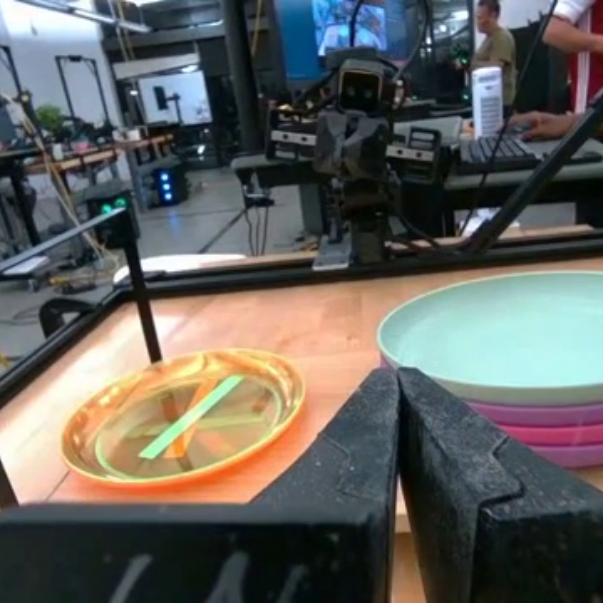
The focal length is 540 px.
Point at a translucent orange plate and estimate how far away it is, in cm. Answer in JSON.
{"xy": [195, 412], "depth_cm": 37.7}
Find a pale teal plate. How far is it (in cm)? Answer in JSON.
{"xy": [536, 337], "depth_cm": 38.5}
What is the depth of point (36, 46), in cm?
411.3
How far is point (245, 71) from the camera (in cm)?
102.9
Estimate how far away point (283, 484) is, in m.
0.063
